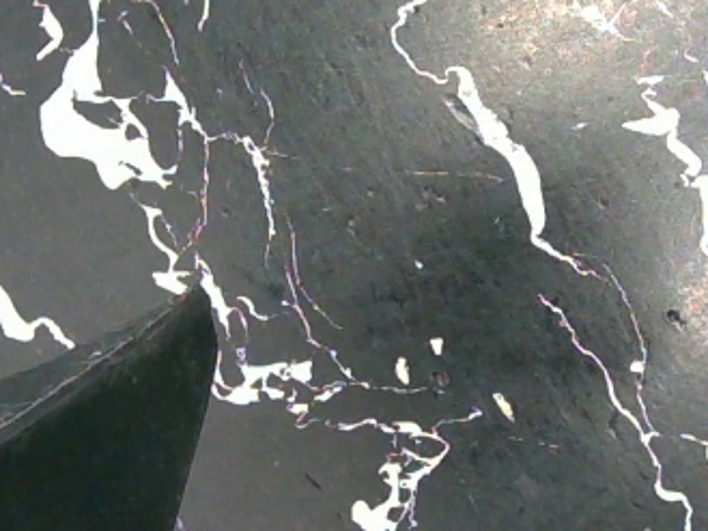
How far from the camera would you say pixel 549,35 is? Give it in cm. Approx. 21cm
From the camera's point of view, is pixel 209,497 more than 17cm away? Yes
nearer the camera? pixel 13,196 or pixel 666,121 Pixel 666,121
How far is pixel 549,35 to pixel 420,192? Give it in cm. Approx. 5cm
